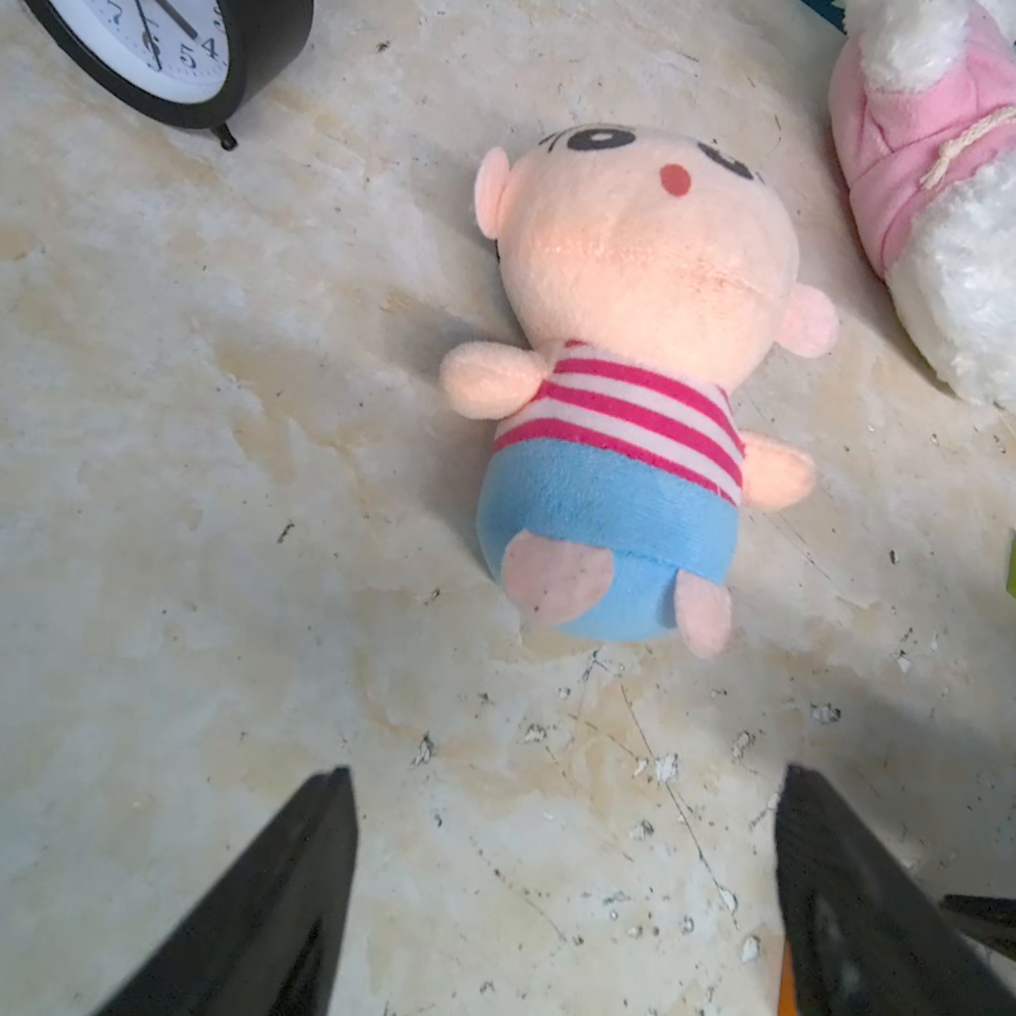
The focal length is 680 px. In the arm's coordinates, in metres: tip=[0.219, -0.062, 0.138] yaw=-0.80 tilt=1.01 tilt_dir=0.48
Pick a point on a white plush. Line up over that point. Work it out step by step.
White plush: at (985, 185)
Going straight down, the gripper lands at: (390, 798)
Offset right in the image ≈ 0.227 m
Offset up in the image ≈ 0.237 m
Image right, in the arm's axes = (cos(yaw), sin(yaw)) = (cos(-0.80), sin(-0.80)) = (0.697, -0.717)
Image up, in the arm's axes = (-sin(yaw), cos(yaw)) = (0.717, 0.697)
Move = offset right × image right + offset up × image up = 0.227 × (0.697, -0.717) + 0.237 × (0.717, 0.697) = (0.328, 0.002) m
New position = tip + move = (0.219, -0.062) + (0.328, 0.002) = (0.547, -0.060) m
Distance to move = √(0.328² + 0.002²) = 0.328 m
Lined up to begin with (within 0.02 m)? 0.328 ≥ 0.02, so no
